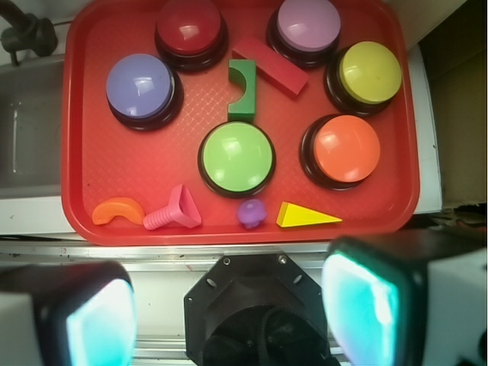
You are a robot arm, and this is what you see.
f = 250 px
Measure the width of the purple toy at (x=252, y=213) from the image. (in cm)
3.1 centimetres
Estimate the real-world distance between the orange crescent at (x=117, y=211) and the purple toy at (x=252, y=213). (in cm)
14.5 centimetres
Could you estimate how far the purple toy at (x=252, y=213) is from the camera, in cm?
26.8 centimetres
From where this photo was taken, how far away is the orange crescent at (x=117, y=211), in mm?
271 millimetres
